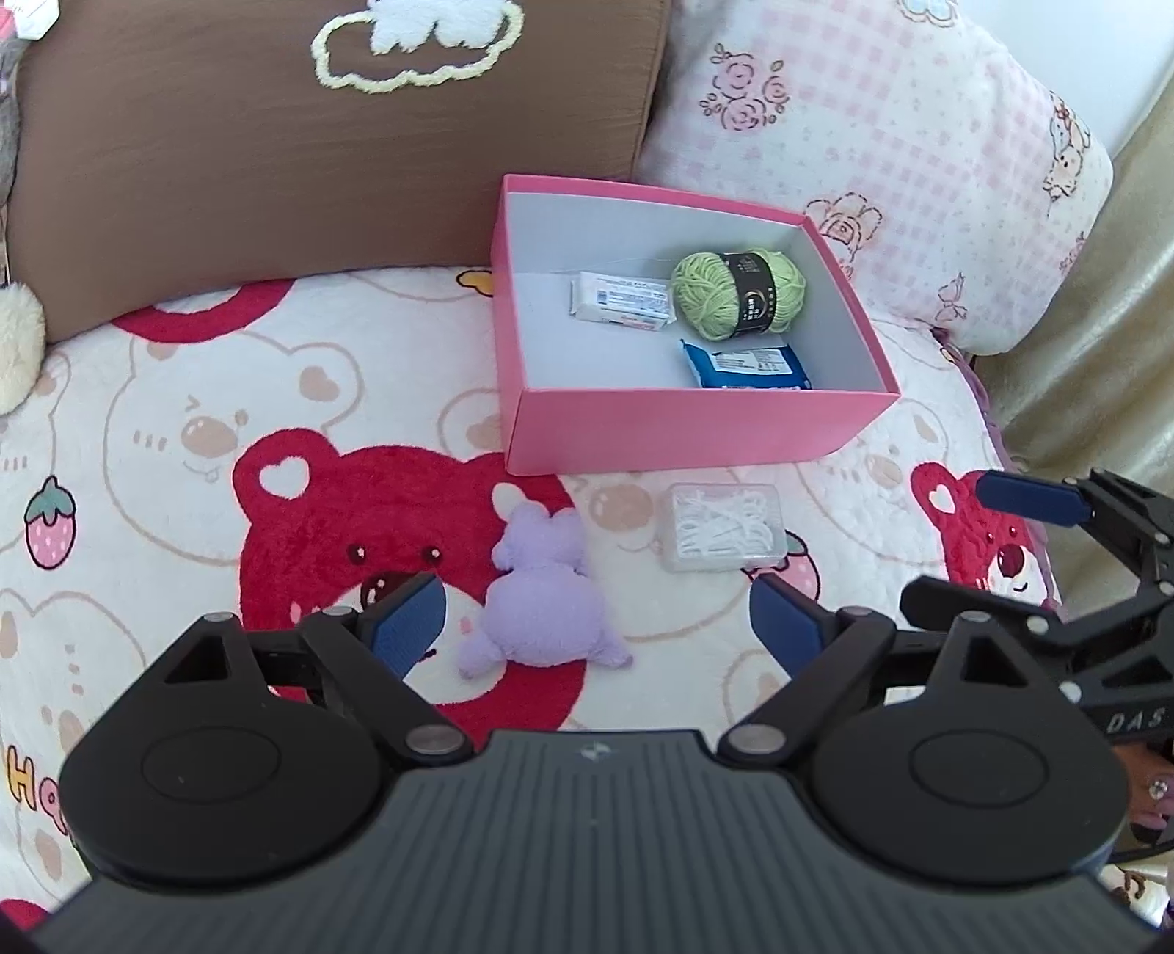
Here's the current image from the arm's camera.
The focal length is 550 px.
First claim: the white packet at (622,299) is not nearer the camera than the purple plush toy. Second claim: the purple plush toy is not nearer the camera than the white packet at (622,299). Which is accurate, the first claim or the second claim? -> The first claim
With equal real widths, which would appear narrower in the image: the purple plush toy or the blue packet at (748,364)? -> The blue packet
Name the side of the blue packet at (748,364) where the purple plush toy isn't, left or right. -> Right
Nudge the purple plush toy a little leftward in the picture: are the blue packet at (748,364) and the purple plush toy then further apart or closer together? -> Further apart
